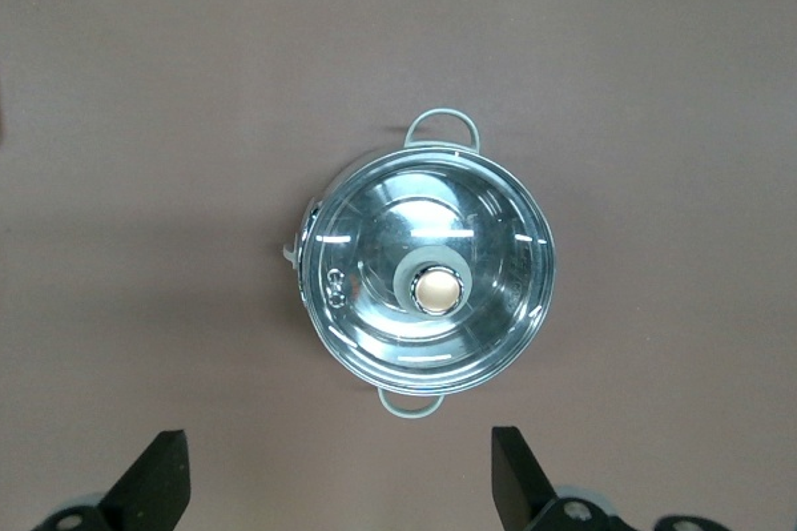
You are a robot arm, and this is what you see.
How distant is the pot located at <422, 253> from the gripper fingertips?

That's about 0.301m.

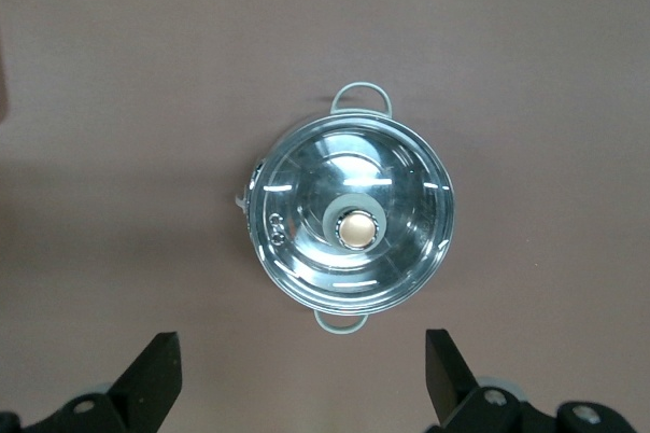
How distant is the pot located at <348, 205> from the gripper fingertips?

That's about 0.289m.

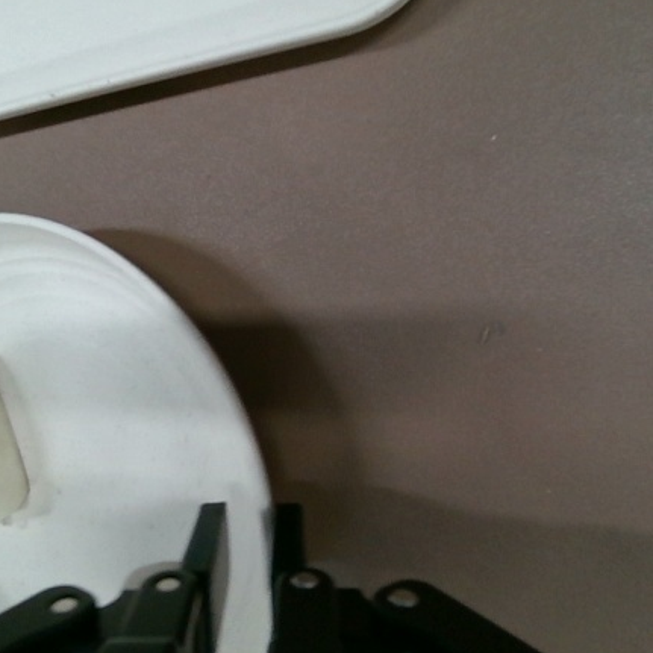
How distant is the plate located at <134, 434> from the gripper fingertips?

That's about 0.048m.

